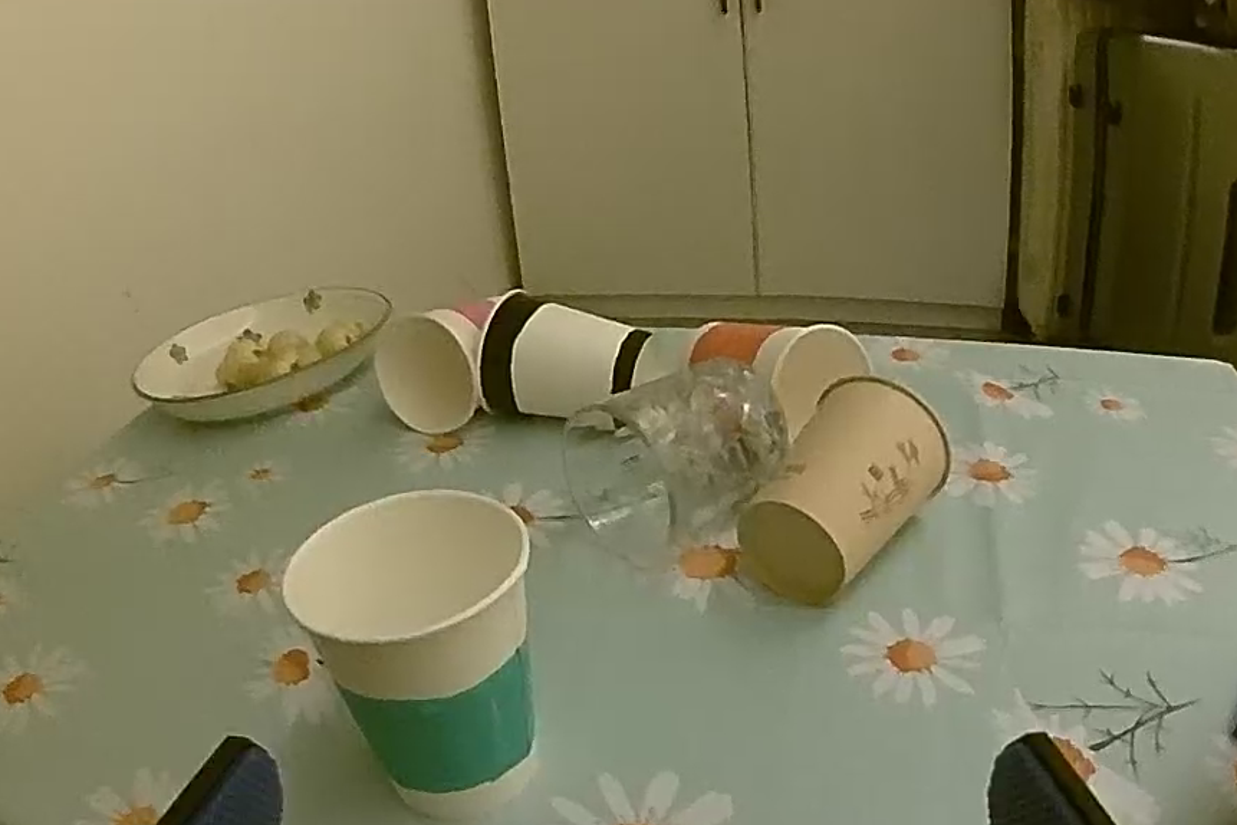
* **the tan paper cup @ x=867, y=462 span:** 4 in
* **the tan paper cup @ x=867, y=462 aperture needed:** 2 in
